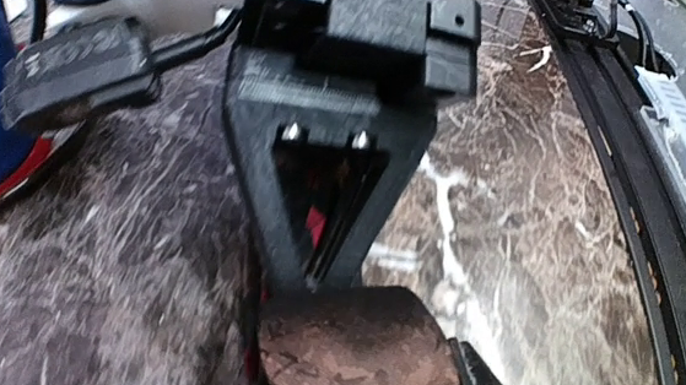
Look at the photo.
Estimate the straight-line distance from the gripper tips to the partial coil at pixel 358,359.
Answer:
0.6 inches
